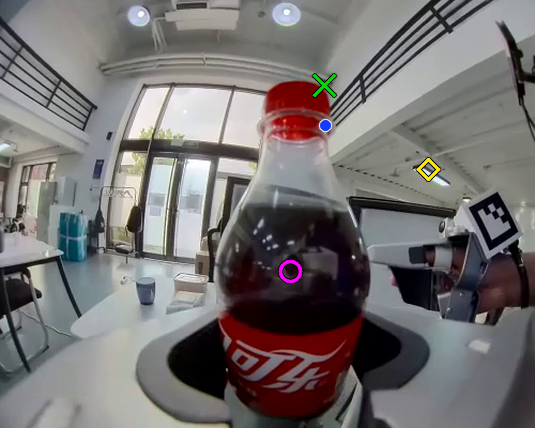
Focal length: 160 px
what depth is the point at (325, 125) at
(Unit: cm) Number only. 6
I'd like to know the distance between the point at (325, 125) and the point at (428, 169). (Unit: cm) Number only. 344
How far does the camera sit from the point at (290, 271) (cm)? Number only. 4
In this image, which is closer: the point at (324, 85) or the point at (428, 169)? point at (428, 169)
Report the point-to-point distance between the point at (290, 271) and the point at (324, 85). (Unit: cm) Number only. 480
